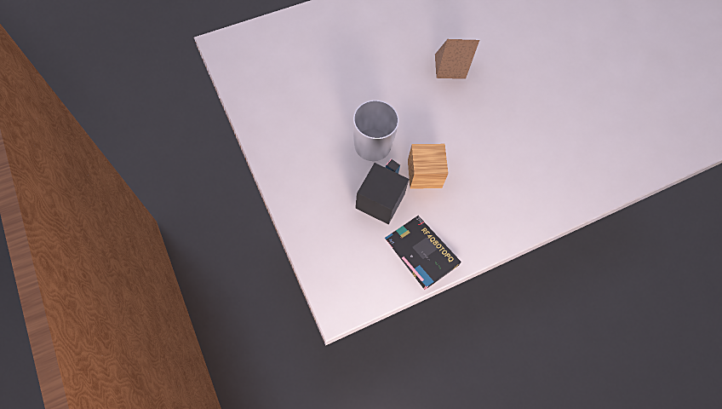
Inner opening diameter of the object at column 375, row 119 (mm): 66 mm
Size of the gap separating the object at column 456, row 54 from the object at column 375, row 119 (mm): 144 mm
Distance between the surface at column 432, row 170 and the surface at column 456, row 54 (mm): 216 mm
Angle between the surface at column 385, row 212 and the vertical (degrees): 0 degrees
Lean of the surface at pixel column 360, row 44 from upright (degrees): 90 degrees
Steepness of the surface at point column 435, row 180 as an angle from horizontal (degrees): 90 degrees
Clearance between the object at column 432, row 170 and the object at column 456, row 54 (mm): 162 mm
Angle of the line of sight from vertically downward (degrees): 24 degrees
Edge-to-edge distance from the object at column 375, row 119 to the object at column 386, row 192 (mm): 29 mm
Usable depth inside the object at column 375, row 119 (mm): 75 mm
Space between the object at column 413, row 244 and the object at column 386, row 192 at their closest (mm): 13 mm
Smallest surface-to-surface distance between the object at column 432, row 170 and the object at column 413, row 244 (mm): 46 mm
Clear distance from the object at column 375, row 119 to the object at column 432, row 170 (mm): 29 mm
